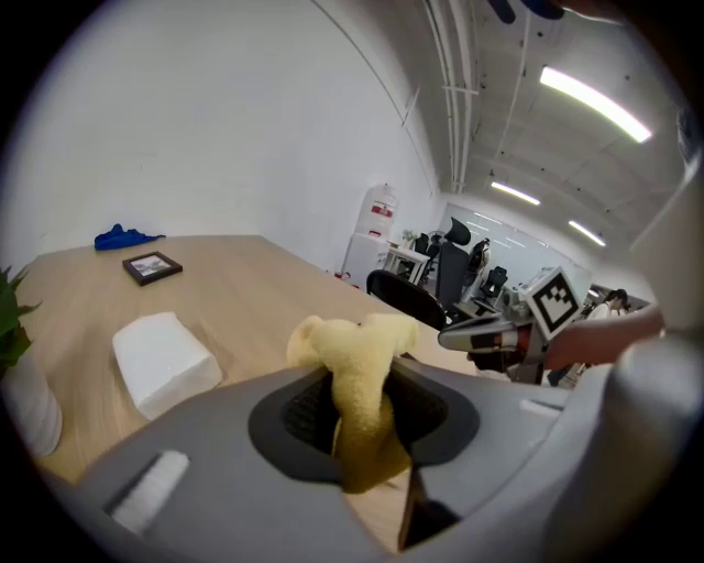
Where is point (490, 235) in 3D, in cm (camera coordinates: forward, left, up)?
(344.6, -346.4, 110.4)

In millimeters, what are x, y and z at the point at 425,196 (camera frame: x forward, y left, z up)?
(2873, -1386, 1610)

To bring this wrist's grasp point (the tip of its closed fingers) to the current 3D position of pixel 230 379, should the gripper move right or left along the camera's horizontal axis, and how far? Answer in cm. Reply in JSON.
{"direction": "left", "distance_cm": 15.4}

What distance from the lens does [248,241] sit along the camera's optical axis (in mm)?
643

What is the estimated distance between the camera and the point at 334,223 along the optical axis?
122.6 centimetres

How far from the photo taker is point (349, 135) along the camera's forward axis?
0.920m

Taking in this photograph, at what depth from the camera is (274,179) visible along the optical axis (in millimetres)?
705

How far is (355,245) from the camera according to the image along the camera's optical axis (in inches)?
57.94

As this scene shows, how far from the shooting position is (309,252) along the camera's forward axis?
114.0cm

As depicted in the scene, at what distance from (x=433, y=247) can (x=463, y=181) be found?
1893 mm

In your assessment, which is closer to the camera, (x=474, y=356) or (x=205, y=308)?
(x=474, y=356)

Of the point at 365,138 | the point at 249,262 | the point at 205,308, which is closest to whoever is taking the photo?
the point at 205,308

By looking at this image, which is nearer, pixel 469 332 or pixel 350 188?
pixel 469 332

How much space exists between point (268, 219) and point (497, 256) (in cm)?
488.2

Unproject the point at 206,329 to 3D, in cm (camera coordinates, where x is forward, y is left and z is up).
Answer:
(20.0, 22.6, -7.7)

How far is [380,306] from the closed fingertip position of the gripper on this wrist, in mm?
349

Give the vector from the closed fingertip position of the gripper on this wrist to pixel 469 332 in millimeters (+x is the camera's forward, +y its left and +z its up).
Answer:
(76, -143, -17)

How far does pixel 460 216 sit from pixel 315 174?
4286 mm

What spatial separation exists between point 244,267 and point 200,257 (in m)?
0.148

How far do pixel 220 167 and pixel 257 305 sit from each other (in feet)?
2.075

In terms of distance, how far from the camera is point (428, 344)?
33.8 centimetres

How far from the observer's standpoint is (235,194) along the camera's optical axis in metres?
0.591

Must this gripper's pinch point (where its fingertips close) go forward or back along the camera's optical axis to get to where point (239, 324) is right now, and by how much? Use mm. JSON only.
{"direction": "forward", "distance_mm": 126}

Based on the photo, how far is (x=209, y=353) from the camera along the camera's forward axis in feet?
0.422

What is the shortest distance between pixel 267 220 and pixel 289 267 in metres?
0.449

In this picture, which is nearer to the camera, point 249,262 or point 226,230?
point 249,262

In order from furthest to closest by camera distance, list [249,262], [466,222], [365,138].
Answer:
[466,222] → [365,138] → [249,262]
